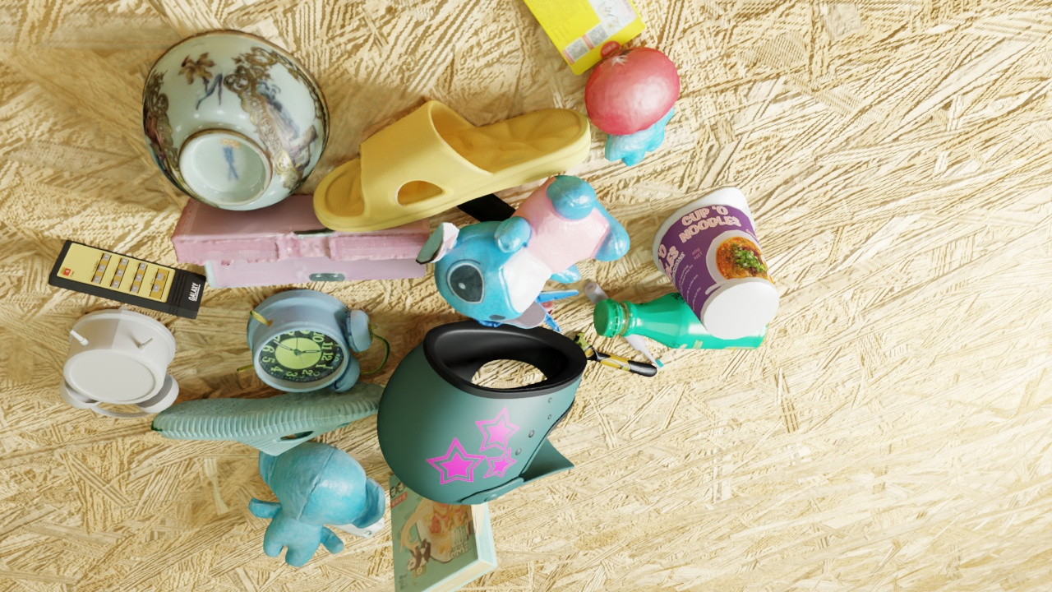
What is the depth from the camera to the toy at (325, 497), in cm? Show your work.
Edge pixels: (248, 505), (385, 504)
Physical size across the line of sight ≈ 18.3 cm
Size in pixels = √((385 - 248)² + (505 - 504)²) = 137 px
Focal length ≈ 750 px
Distance = focal length × physical size / size in pixels = 750 × 18.3 / 137 = 100.2 cm
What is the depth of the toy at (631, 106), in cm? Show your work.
Edge pixels: (631, 48), (631, 165)
Physical size across the line of sight ≈ 11.1 cm
Size in pixels = 165 - 48 = 117 px
Distance = focal length × physical size / size in pixels = 750 × 11.1 / 117 = 71.2 cm
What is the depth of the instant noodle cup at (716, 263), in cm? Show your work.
Edge pixels: (692, 201), (737, 338)
Physical size across the line of sight ≈ 15.7 cm
Size in pixels = √((737 - 692)² + (338 - 201)²) = 144 px
Distance = focal length × physical size / size in pixels = 750 × 15.7 / 144 = 81.8 cm
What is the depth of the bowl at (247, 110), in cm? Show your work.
Edge pixels: (142, 120), (329, 120)
Physical size across the line of sight ≈ 16.1 cm
Size in pixels = 329 - 142 = 187 px
Distance = focal length × physical size / size in pixels = 750 × 16.1 / 187 = 64.6 cm
